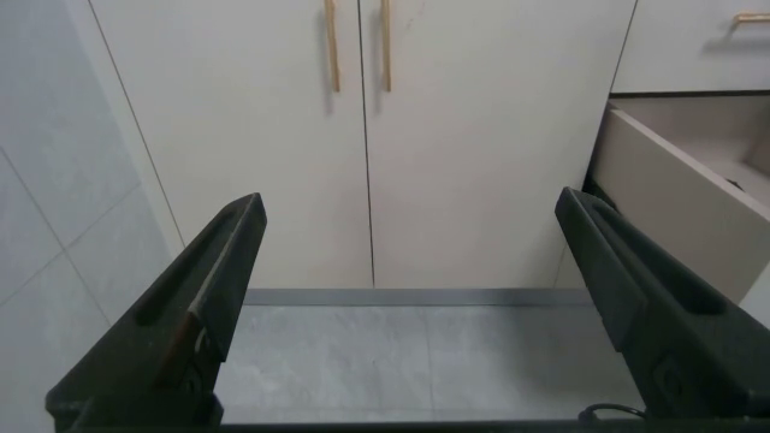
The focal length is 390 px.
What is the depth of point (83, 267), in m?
0.614
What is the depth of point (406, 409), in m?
0.806
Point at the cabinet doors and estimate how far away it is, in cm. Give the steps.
Location: (483, 120)
Endpoints: (367, 143), (592, 143)
Size in the image = 592 - 367 = 225 px
Physical size: about 40.9 cm
Distance = focal length * physical size / size in the image = 390 * 40.9 / 225 = 70.9 cm
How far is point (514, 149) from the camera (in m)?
0.717
